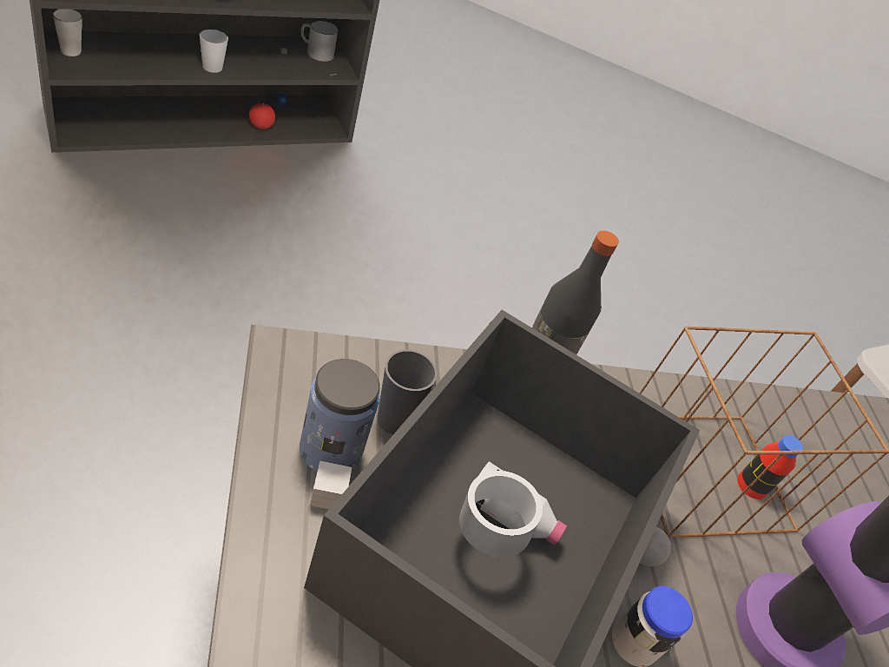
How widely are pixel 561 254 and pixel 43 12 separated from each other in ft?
5.420

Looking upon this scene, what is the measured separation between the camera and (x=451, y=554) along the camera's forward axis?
1.007 m

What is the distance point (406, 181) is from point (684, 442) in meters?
1.770

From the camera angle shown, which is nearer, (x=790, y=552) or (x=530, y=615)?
(x=530, y=615)

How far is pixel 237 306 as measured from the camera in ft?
6.799

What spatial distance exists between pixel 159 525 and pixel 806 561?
120.2 centimetres

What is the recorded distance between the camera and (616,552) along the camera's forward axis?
99.6 centimetres

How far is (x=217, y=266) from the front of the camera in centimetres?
214.9

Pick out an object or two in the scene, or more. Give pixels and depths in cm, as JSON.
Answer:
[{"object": "jar", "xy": [339, 413], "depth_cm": 94.6}, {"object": "bottle", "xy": [773, 472], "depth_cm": 114.8}]

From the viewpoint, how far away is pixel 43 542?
1549 millimetres

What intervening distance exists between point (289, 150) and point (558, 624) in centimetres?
194.9

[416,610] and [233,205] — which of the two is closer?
[416,610]

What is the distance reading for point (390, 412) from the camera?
107.4 cm

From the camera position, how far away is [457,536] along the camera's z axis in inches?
40.40

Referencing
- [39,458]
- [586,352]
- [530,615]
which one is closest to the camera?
[530,615]

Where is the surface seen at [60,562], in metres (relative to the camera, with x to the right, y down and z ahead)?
(-0.735, 0.438, 1.532)

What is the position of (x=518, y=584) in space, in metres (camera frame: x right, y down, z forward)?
(0.093, 0.314, 1.002)

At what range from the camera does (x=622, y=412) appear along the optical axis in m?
1.061
